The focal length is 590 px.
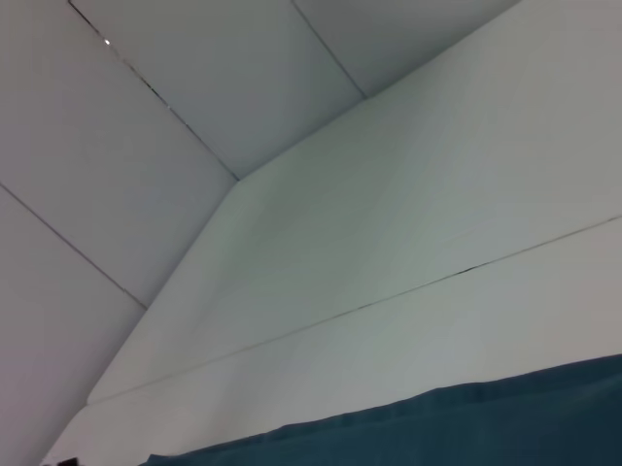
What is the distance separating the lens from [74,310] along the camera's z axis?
39.45 inches

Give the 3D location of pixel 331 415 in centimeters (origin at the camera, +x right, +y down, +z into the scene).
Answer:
(1.2, 14.0, 46.0)

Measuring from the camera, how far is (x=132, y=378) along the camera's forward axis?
0.85 m

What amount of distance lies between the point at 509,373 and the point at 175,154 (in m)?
1.01

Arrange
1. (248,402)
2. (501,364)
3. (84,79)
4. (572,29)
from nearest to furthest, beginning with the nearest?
(501,364), (248,402), (572,29), (84,79)

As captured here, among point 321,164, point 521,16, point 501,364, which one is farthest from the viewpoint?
point 321,164

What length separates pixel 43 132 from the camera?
3.478 feet

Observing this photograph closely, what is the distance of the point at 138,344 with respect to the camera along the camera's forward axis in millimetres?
957

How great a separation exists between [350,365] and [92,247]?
2.351 ft

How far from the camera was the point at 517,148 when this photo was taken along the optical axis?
22.42 inches

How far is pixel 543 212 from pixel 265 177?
2.580 feet

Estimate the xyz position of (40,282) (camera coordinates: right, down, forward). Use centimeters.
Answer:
(-45.4, 7.6, 97.8)

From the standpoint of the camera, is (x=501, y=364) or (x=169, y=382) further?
(x=169, y=382)

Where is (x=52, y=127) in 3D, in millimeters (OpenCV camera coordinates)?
(-477, -196, 1077)

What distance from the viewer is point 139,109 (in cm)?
122.0

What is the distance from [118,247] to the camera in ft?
3.59

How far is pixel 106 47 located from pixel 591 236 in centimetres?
108.2

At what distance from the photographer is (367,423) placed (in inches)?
16.48

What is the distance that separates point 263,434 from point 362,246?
23.4 cm

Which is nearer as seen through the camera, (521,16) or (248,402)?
(248,402)

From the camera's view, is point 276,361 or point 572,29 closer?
point 276,361

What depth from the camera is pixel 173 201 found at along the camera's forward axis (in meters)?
1.21

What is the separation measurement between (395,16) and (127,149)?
57.4 cm
